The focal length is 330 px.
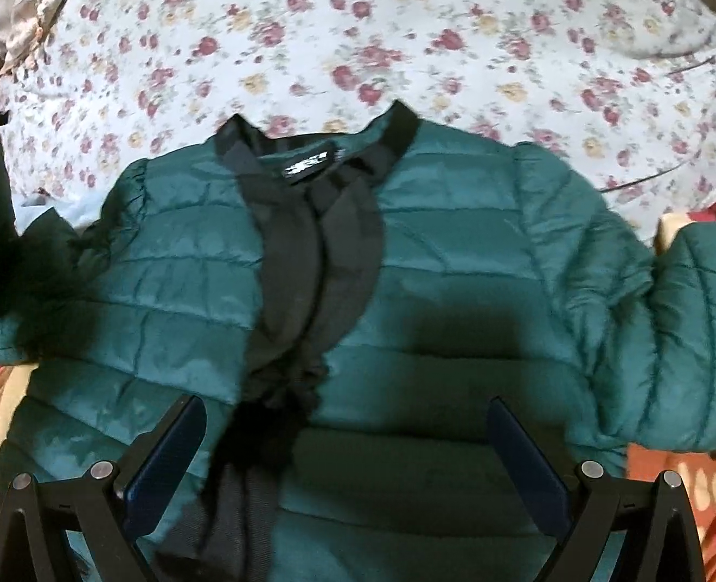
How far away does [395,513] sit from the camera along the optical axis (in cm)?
12.8

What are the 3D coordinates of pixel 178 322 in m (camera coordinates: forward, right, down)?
(0.204, -0.122, 0.021)

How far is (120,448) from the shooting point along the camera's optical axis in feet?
0.48

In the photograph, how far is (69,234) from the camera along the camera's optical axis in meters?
0.24

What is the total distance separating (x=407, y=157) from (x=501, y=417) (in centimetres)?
20.8

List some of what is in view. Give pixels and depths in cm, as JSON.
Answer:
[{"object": "floral bedsheet", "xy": [392, 16], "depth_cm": 24.5}, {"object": "dark green quilted jacket", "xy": [447, 265], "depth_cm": 21.0}]

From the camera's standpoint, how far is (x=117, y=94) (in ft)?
1.01

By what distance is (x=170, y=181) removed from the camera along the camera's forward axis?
10.24 inches

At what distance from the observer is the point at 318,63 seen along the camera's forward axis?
27.1 cm

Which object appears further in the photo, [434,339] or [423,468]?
[434,339]

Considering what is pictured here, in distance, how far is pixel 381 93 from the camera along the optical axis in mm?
276

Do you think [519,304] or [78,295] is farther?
[78,295]

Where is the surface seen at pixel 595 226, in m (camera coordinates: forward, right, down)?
(0.199, 0.177, -0.049)

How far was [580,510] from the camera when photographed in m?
0.05

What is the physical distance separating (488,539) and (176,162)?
36.2 cm

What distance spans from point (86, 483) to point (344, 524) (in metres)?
0.11

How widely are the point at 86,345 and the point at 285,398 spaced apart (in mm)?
169

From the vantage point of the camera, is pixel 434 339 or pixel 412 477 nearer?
pixel 412 477
